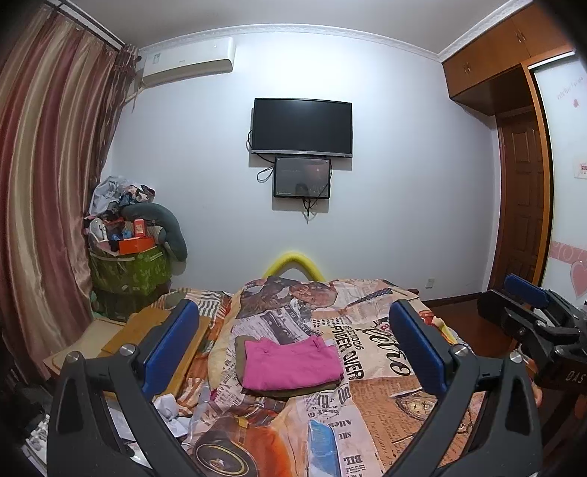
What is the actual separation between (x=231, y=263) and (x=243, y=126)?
3.431ft

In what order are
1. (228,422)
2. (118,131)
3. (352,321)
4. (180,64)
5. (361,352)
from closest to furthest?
(228,422)
(361,352)
(352,321)
(180,64)
(118,131)

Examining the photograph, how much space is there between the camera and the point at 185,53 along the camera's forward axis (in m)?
1.248

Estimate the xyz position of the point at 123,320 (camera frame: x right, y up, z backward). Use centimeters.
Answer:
(-134.9, -65.5, -136.3)

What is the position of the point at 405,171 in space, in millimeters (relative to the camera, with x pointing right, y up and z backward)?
(905, 535, -1636)

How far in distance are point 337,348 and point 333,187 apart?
1.246 metres

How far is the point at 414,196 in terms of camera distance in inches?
65.99

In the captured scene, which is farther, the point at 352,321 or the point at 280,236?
the point at 280,236

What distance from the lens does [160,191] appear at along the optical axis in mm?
1585

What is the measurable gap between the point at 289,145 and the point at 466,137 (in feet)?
5.691

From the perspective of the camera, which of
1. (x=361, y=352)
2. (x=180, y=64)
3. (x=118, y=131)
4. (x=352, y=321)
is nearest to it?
(x=361, y=352)

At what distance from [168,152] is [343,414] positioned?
1.910 meters

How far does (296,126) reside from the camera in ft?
4.852

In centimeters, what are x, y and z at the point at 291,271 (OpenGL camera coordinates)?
(-1.3, -24.8, -173.0)

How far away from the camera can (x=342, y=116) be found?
4.851 feet

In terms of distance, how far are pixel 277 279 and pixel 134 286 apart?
1027mm

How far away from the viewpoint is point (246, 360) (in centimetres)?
53.0

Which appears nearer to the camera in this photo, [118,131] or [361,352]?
[361,352]

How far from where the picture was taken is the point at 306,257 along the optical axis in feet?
5.657

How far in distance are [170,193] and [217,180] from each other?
1.340 ft

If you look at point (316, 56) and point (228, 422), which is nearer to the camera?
point (228, 422)

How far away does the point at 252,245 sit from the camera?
1.693m

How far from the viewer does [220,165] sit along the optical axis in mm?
1578
